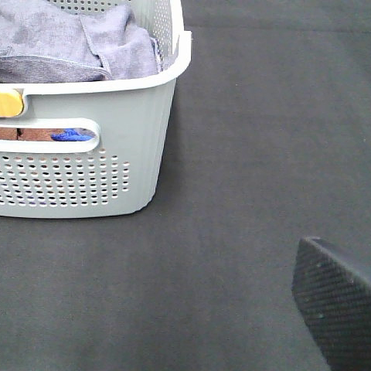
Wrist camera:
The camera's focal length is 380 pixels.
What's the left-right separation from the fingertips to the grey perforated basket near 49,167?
left by 0.077 metres
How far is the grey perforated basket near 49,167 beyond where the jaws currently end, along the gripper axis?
0.210 metres
